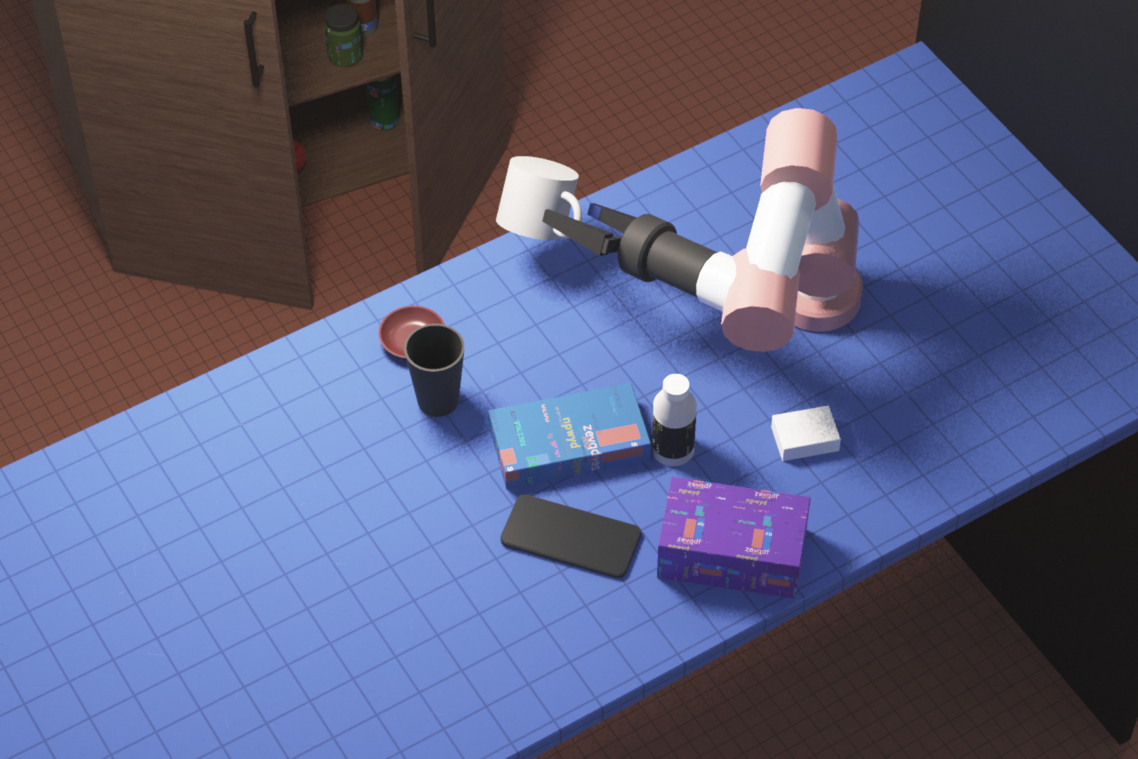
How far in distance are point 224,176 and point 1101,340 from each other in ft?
5.210

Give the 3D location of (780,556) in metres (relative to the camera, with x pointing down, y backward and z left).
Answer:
(0.199, -2.916, -0.237)

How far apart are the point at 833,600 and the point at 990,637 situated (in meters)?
0.248

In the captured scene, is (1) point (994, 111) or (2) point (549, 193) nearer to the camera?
(2) point (549, 193)

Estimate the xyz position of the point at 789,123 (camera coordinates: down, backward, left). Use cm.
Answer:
(-29.7, -301.8, -25.7)

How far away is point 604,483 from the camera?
3.060 metres

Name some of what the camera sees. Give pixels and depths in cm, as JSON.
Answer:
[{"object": "bottle", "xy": [674, 422], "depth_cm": 300.5}, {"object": "box", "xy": [805, 433], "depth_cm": 307.2}]

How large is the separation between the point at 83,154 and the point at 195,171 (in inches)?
10.89

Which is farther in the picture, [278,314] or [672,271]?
[278,314]

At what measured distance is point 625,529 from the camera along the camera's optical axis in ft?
9.876

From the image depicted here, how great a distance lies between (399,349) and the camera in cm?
317.8

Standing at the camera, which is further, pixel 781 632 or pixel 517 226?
pixel 781 632

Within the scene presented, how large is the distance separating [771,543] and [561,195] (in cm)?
52.2

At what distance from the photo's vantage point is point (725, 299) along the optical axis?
118.15 inches

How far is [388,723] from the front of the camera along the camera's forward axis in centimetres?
286.4

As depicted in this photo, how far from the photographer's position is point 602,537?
3004 mm

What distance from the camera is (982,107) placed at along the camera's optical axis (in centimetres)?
342.7

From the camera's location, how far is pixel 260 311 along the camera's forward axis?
4.404 meters
